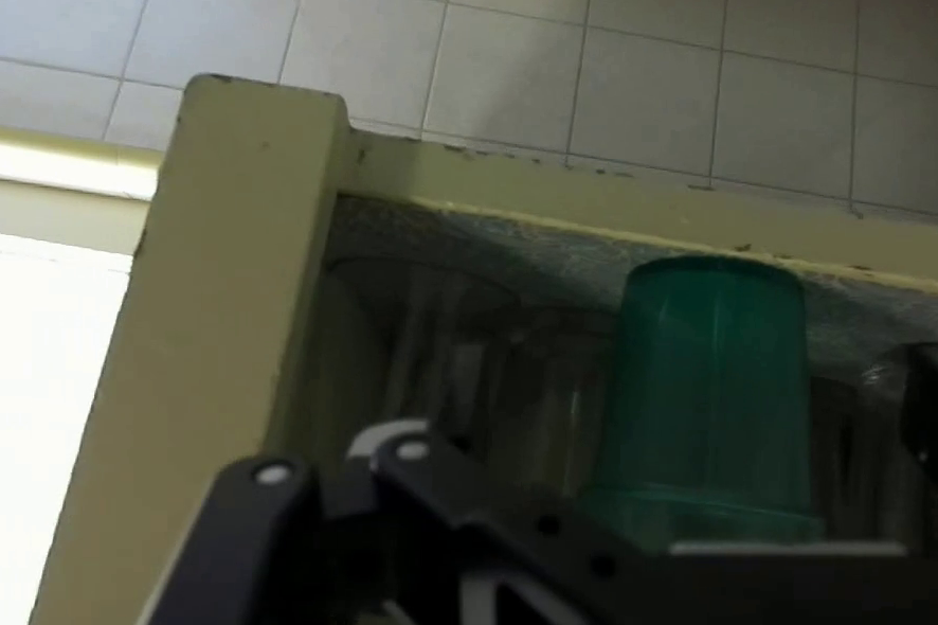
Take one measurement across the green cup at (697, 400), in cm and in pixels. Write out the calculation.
Real size ≈ 6.8 cm
Endpoints: (606, 405), (809, 396)
Size in the image = √((809 - 606)² + (405 - 396)²) = 203 px
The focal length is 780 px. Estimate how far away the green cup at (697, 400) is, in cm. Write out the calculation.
Distance = focal length · real size / size in the image = 780 · 6.8 / 203 = 26.1 cm
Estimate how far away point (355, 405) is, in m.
0.365
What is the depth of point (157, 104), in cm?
55.6
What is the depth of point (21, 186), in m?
0.568
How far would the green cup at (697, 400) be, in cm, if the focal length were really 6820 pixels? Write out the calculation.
Distance = focal length · real size / size in the image = 6820 · 6.8 / 203 = 228.5 cm
